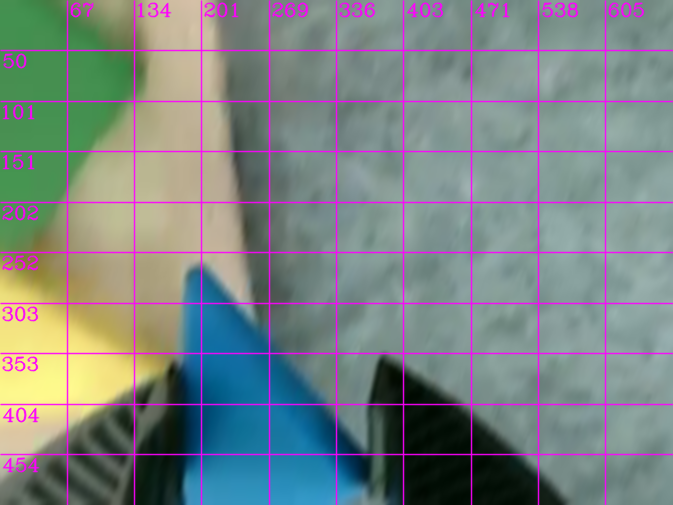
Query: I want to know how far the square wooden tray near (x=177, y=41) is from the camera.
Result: 0.134 meters
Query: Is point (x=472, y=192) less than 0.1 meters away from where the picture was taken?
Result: no
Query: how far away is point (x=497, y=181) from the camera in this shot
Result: 0.152 meters
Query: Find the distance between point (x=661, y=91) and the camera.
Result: 0.148 meters
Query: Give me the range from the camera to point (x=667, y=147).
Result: 0.152 meters
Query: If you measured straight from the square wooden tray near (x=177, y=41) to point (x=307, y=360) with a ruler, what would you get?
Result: 0.061 meters
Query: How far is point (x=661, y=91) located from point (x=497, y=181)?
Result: 0.029 meters
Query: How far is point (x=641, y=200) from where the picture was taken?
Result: 0.156 meters
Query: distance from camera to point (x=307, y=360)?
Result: 0.165 meters
